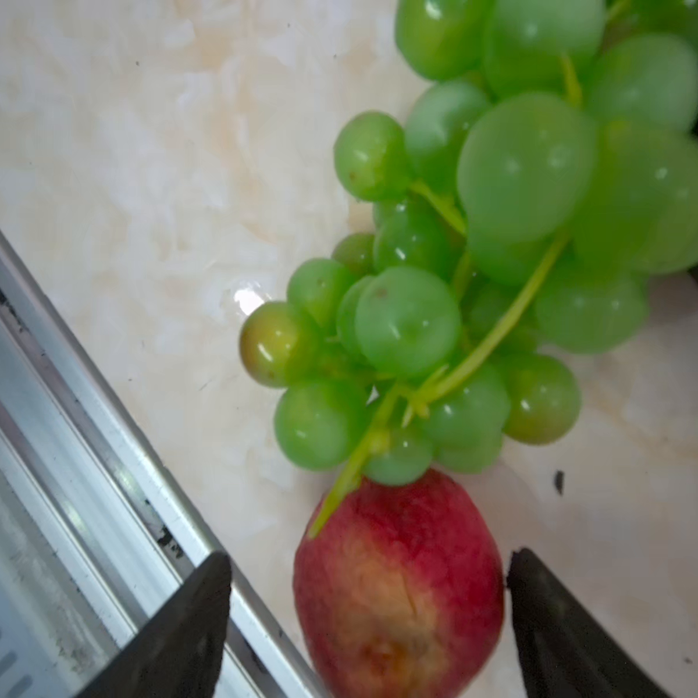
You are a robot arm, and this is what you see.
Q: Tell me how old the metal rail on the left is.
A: Can't tell from the photo.
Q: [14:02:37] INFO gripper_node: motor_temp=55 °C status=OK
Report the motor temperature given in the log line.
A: The logged motor temperature is 55 °C.
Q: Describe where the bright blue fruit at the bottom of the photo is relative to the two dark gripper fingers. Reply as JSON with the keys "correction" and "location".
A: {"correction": "The fruit is not blue; it is mostly red with a yellowish patch.", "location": "between the two dark gripper fingers"}
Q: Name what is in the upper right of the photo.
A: A bunch of green grapes.
